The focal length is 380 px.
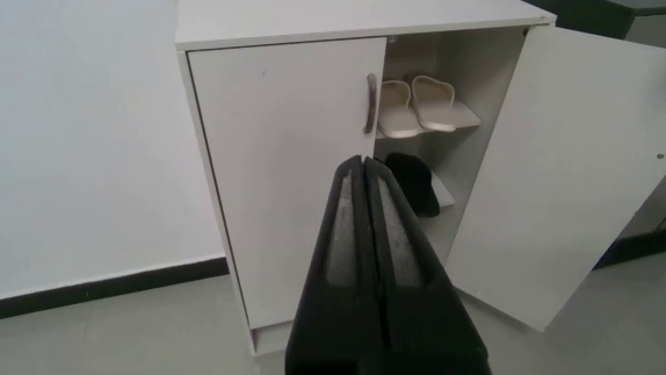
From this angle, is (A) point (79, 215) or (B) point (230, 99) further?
(A) point (79, 215)

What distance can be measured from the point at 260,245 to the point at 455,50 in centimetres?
50.2

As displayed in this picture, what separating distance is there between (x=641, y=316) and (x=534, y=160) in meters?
0.747

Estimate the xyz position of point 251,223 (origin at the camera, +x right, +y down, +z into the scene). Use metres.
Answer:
(-0.122, 0.054, 0.563)

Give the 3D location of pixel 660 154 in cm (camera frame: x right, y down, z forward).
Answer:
(43.8, -4.4, 50.2)

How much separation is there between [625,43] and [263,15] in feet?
1.440

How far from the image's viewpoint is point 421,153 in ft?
2.947

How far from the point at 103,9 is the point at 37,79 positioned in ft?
0.530

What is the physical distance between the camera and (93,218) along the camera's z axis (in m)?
0.792

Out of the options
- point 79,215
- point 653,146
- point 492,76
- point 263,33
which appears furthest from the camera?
point 79,215

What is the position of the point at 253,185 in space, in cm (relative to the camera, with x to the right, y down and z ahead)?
(-10.9, -0.3, 51.8)

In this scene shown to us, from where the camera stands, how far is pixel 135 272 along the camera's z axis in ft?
3.017

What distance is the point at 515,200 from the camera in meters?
0.652

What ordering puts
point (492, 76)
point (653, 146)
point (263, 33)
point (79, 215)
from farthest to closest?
point (79, 215), point (492, 76), point (653, 146), point (263, 33)

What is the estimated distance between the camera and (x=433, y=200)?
778mm

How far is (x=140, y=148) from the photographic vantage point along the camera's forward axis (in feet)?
2.354

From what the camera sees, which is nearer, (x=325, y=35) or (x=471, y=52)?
(x=325, y=35)

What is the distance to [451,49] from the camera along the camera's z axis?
0.720 m

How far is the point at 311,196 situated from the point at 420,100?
0.273 meters

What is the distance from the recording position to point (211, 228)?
0.891m

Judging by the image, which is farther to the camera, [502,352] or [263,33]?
[502,352]

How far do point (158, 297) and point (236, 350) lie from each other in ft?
0.810

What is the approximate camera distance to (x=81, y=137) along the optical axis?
676 millimetres
